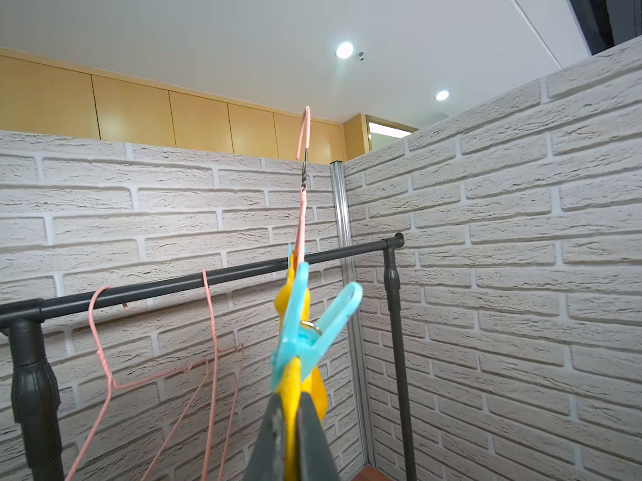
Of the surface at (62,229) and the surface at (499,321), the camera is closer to the surface at (62,229).
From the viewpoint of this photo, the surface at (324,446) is 2.7in away.
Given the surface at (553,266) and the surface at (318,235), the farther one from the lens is the surface at (318,235).
